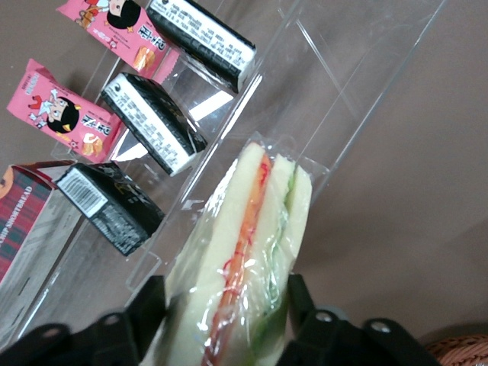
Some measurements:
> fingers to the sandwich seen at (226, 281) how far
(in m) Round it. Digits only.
0.03
